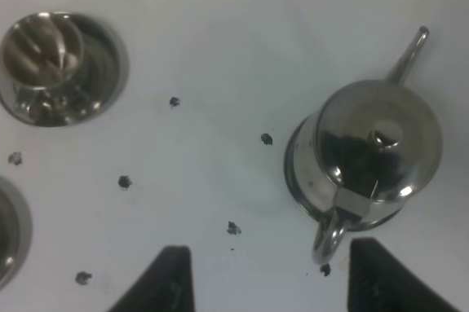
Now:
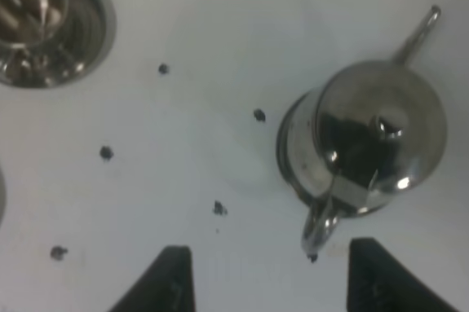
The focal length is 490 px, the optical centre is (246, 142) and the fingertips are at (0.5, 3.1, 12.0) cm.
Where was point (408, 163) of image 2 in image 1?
[408, 172]
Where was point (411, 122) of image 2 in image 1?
[406, 134]
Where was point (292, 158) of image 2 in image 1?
[299, 177]
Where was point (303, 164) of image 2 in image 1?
[309, 181]
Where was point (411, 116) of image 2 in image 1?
[405, 128]
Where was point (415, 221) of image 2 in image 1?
[423, 232]
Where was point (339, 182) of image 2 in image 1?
[342, 193]
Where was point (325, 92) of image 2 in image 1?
[323, 112]
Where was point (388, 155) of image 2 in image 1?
[387, 166]
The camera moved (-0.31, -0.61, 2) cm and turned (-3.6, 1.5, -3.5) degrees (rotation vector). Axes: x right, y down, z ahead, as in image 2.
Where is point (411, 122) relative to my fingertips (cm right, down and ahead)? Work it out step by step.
In image 1: (406, 134)
Lens distortion: small
Corrected for the turn = (406, 134) rotated by (3.6, -1.5, 3.5) degrees = (393, 113)
Disparity in x = 393 − 411 = -18 px
Pixels from centre = 393 − 246 = 147 px
Depth = (focal length × move right − pixels from centre × move ahead) ÷ disparity = (490 × (-0.31) − 147 × 2) ÷ (-18) = (-151.9 − 294) ÷ (-18) = -445.9 ÷ (-18) = 24.8 cm
Right of the camera = (x − centre x) × depth ÷ focal length = (411 − 246) × 24.8 ÷ 490 = 8.4 cm
Down from the camera = (y − centre y) × depth ÷ focal length = (122 − 142) × 24.8 ÷ 490 = -1.0 cm
From the fingertips = (right, down, depth) − fingertips = (8.4, -1.0, 24.8) − (0.5, 3.1, 12.0) = (7.9, -4.1, 12.8) cm
Would closing now pinch that exact spot? no
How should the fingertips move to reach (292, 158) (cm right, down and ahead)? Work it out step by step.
In image 1: (299, 177)
Lens distortion: small
Corrected for the turn = (299, 177) rotated by (3.6, -1.5, 3.5) degrees = (285, 149)
Disparity in y = 149 − 158 = -9 px, too small to triangulate
Depth ≈ 31.6 cm
Right of the camera = (x − centre x) × depth ÷ focal length = (292 − 246) × 31.6 ÷ 490 = 3.0 cm
Down from the camera = (y − centre y) × depth ÷ focal length = (158 − 142) × 31.6 ÷ 490 = 1.0 cm
From the fingertips = (right, down, depth) − fingertips = (3.0, 1.0, 31.6) − (0.5, 3.1, 12.0) = (2.5, -2.1, 19.6) cm
Would closing now pinch that exact spot? no
